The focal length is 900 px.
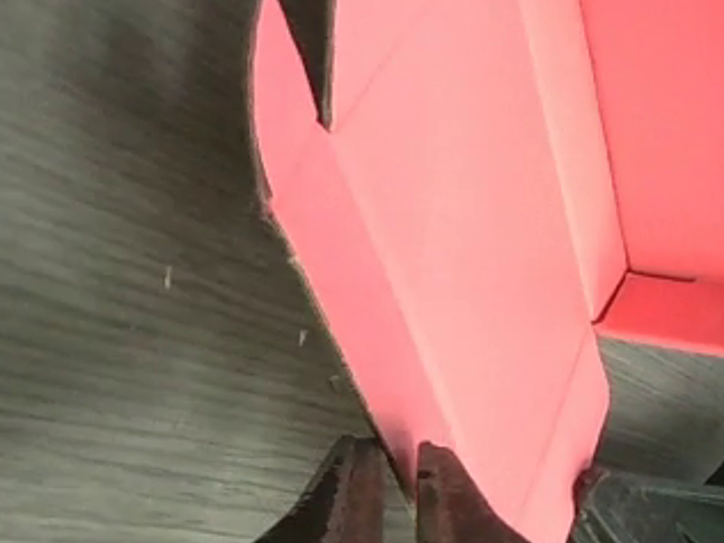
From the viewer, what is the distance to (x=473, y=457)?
0.196 m

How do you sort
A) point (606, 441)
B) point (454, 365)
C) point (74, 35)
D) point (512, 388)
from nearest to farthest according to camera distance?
point (74, 35) → point (454, 365) → point (512, 388) → point (606, 441)

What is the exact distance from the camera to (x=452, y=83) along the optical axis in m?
0.180

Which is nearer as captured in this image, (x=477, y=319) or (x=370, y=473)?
(x=370, y=473)

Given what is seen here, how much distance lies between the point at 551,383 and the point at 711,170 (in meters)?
0.066

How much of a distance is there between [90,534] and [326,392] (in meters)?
0.057

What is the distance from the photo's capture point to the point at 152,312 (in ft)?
0.539

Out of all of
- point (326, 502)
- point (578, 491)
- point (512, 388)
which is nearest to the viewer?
point (326, 502)

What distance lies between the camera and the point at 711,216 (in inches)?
9.02

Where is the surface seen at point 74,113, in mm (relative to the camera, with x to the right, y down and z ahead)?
(-45, -25, 149)

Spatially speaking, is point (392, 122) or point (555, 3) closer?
point (392, 122)

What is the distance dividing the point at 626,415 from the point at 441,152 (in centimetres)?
14.3

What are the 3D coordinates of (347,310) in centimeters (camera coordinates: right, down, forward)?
(-0.2, 0.7, 14.9)

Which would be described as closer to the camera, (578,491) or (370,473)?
(370,473)

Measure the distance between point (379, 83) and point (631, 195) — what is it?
0.105 metres

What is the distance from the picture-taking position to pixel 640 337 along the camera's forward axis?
9.47 inches

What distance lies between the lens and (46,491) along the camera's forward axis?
157mm

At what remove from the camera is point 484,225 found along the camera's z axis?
0.636 feet

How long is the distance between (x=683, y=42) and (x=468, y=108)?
2.22 inches

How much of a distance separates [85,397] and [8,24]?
0.202 ft

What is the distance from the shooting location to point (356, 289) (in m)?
0.154

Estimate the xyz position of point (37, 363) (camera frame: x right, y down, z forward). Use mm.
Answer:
(-54, 15, 152)

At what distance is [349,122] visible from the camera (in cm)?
15.6
